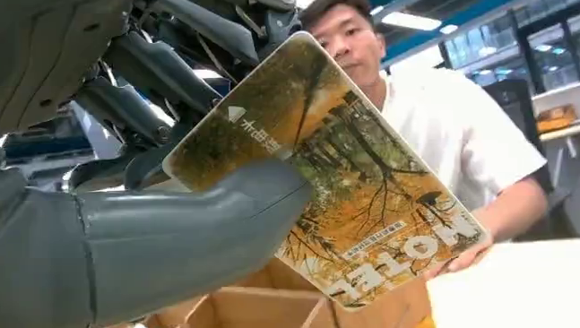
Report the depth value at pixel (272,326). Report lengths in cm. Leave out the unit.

20

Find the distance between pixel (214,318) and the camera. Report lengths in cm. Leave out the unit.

23

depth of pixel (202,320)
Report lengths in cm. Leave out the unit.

23

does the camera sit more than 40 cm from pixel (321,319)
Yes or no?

No

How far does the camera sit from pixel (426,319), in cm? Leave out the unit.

20

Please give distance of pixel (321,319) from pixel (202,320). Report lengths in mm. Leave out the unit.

100

